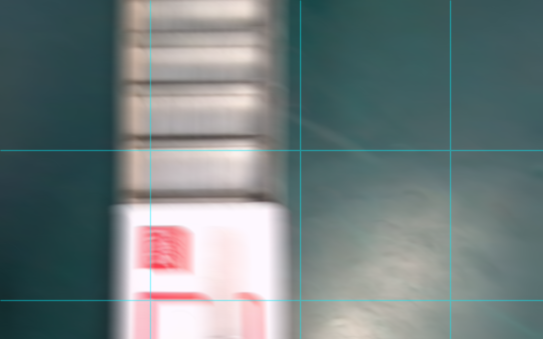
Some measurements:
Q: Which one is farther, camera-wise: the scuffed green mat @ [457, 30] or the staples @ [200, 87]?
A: scuffed green mat
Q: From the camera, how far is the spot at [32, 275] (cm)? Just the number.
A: 8.5
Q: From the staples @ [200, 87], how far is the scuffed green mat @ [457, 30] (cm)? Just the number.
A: 7.1
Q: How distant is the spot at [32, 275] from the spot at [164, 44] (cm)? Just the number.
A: 6.8
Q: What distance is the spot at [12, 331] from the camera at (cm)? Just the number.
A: 8.2
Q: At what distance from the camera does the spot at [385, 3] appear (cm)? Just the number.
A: 11.5
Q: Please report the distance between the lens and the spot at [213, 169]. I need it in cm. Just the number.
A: 9.4
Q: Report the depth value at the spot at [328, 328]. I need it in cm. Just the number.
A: 9.9
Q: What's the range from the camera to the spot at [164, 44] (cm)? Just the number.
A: 9.6
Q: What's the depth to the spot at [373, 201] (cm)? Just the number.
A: 10.7
